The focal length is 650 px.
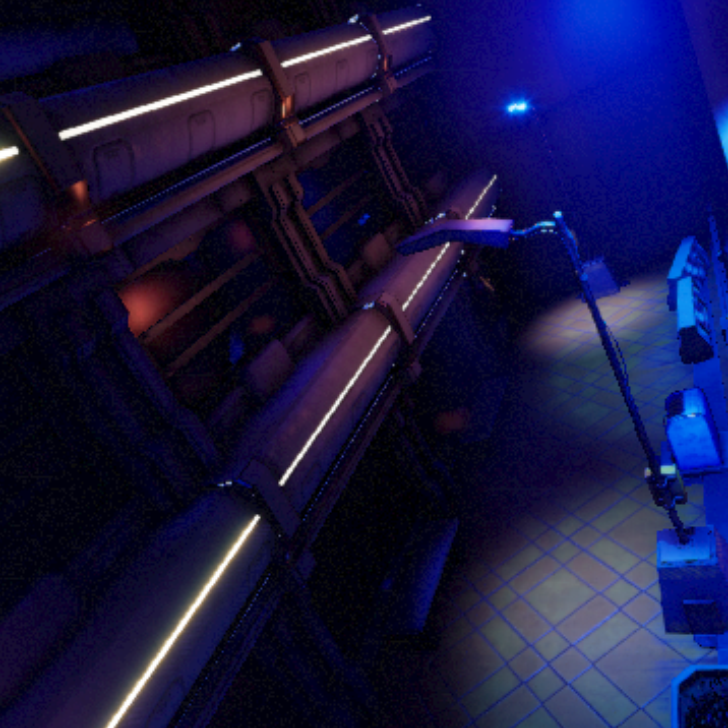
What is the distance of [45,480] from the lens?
6.90 meters

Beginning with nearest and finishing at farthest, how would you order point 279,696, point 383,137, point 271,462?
point 271,462 → point 279,696 → point 383,137

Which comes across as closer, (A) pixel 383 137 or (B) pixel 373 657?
(B) pixel 373 657

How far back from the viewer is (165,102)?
820 centimetres

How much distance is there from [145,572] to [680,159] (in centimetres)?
1879

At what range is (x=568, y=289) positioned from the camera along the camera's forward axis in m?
20.7

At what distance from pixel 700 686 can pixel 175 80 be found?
31.6 ft

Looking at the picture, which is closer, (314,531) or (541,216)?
(314,531)

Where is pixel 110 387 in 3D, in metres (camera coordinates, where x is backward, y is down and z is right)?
(-7.42, 0.27, -2.94)

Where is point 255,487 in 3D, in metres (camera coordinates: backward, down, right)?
(-7.67, 1.46, -1.31)

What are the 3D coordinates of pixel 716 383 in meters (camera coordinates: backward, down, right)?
(-13.06, 0.38, 6.92)

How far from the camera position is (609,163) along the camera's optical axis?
61.2ft

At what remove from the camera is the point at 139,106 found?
25.4ft

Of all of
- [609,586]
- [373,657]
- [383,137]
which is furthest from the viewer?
[383,137]

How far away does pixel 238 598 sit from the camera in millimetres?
7245

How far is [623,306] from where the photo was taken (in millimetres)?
17968

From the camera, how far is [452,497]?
45.0 ft

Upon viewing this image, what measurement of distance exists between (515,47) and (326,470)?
1394cm

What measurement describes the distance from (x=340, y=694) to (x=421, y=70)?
14905mm

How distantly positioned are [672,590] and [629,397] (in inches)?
111

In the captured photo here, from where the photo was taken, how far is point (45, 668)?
6.05 m

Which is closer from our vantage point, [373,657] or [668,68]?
[373,657]

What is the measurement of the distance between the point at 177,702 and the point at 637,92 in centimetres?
1879
